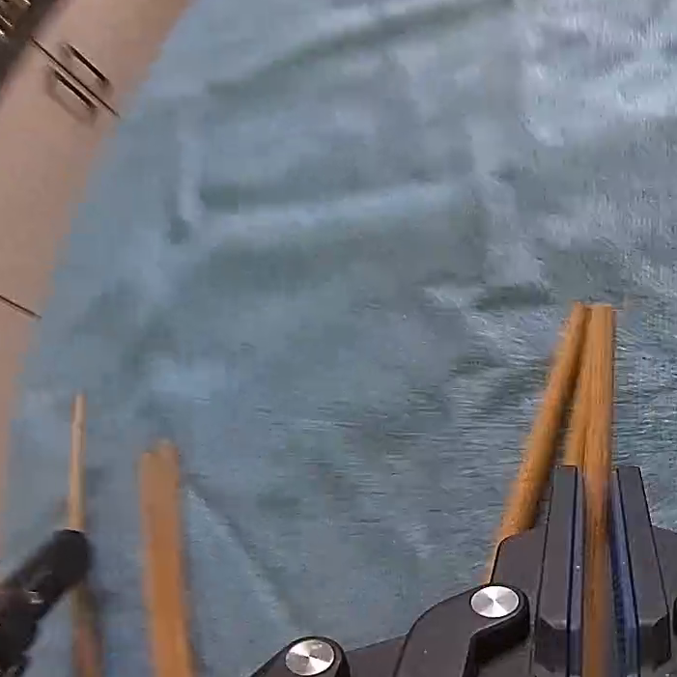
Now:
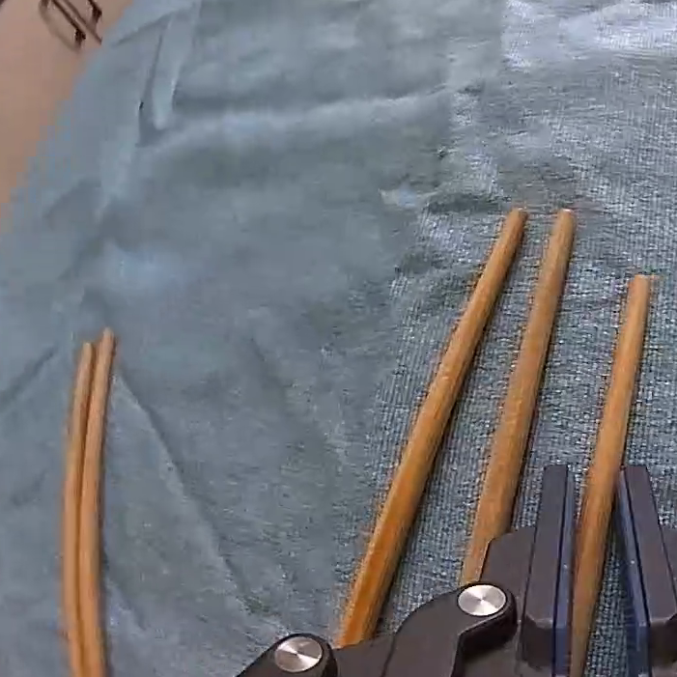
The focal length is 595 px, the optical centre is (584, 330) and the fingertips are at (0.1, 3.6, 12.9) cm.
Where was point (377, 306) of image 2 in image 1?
[437, 410]
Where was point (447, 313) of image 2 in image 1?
[511, 412]
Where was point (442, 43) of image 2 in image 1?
[462, 120]
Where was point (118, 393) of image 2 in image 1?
[190, 505]
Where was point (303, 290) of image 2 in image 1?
[360, 397]
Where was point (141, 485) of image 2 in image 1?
[228, 595]
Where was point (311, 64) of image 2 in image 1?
[331, 150]
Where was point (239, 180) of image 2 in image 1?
[277, 281]
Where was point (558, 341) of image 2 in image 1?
[621, 433]
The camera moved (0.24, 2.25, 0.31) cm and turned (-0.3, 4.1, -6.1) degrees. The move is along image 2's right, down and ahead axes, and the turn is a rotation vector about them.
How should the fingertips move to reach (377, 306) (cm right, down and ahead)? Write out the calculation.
Match in image 1: (437, 410)
Lens distortion: small
Corrected for the turn = (437, 410) rotated by (0.3, -4.1, 6.1) degrees = (383, 390)
Shift in y = 390 - 306 = 84 px
Pixels from centre = 390 - 330 = 60 px
Depth = (focal length · move down - pixels from centre · move ahead) / shift = (595 · 2.25 - 60 · 0.31) / 84 = (1338.75 - 18.6) / 84 = 1320.15 / 84 = 15.7 cm
Right of the camera ≈ -5.7 cm
Down from the camera ≈ -0.6 cm
Offset = (right, down, depth) - fingertips = (-5.7, -0.6, 15.7) - (0.1, 3.6, 12.9) = (-5.8, -4.2, 2.8) cm
Between the fingers? no
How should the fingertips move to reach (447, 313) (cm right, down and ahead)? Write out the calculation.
Match in image 1: (511, 412)
Lens distortion: small
Corrected for the turn = (511, 412) rotated by (0.3, -4.1, 6.1) degrees = (459, 399)
Shift in y = 399 - 313 = 86 px
Pixels from centre = 399 - 330 = 69 px
Depth = (focal length · move down - pixels from centre · move ahead) / shift = (595 · 2.25 - 69 · 0.31) / 86 = (1338.75 - 21.39) / 86 = 1317.36 / 86 = 15.3 cm
Right of the camera = (x - centre x) · depth / focal length = (447 - 584) · 15.3 / 595 = -3.5 cm
Down from the camera = (y - centre y) · depth / focal length = (313 - 330) · 15.3 / 595 = -0.4 cm
Offset = (right, down, depth) - fingertips = (-3.5, -0.4, 15.3) - (0.1, 3.6, 12.9) = (-3.6, -4.0, 2.4) cm
Between the fingers? no
